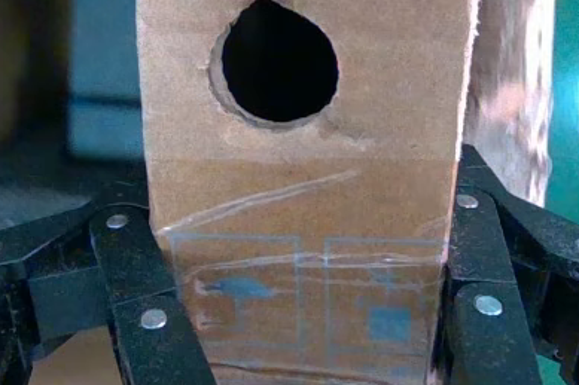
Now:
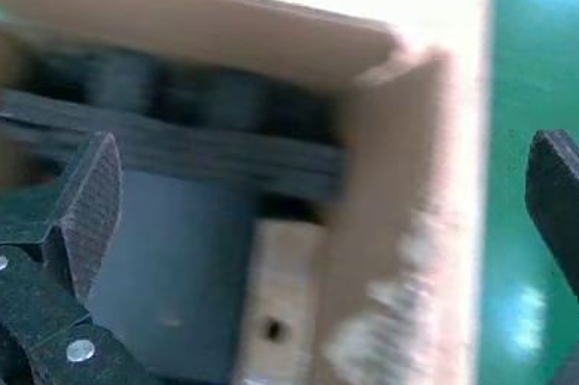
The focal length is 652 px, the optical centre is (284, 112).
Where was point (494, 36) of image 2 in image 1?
out of view
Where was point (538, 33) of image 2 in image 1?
out of view
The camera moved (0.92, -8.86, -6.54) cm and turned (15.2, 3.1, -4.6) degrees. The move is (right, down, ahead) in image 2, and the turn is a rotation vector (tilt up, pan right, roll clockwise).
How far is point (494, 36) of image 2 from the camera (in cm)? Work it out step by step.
Same point in image 1: out of view, so can't triangulate
Depth ≈ 53.7 cm
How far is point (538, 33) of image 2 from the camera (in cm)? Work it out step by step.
Same point in image 1: out of view, so can't triangulate
Depth ≈ 54.1 cm
